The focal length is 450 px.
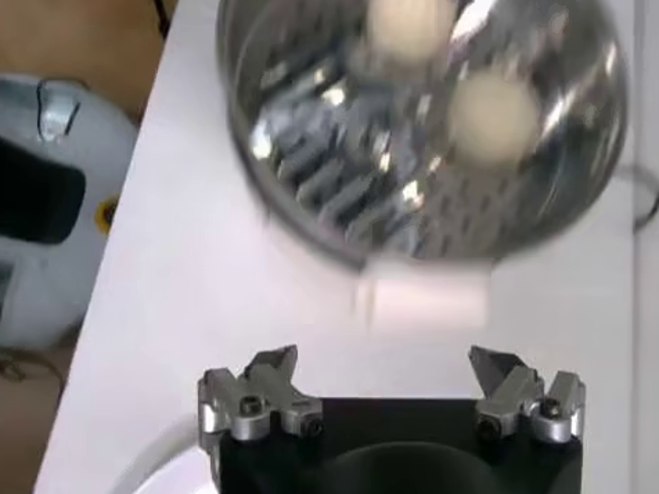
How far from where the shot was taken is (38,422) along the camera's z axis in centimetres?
111.1

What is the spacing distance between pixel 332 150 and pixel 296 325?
0.198 metres

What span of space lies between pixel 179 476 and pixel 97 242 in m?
0.693

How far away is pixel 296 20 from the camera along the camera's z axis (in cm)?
38.1

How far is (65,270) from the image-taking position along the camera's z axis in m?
0.952

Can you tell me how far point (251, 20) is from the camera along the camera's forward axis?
358 millimetres

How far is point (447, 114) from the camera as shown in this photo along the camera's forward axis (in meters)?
0.369

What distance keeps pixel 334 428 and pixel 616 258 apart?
51.3cm

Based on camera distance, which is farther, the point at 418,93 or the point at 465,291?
the point at 418,93

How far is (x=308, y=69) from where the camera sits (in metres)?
0.372

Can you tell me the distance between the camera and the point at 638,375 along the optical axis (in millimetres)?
496

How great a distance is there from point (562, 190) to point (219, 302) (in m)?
0.335

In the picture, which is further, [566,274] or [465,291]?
[566,274]

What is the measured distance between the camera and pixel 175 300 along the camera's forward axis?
46.7 centimetres

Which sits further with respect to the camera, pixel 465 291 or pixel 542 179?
pixel 542 179

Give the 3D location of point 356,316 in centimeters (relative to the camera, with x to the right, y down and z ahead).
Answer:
(2.9, 7.3, 48.0)

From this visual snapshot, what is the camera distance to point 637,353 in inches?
19.72

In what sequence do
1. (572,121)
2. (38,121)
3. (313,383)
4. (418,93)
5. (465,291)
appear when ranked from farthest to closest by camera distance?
1. (38,121)
2. (313,383)
3. (418,93)
4. (572,121)
5. (465,291)

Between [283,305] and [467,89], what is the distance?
272 mm

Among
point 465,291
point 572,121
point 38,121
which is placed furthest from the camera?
point 38,121

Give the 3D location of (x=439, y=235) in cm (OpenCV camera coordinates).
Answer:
(8.7, -0.9, 35.1)

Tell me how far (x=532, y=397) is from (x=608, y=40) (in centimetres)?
29.8

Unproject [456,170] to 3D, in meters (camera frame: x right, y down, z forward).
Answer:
(0.104, -0.062, 0.364)
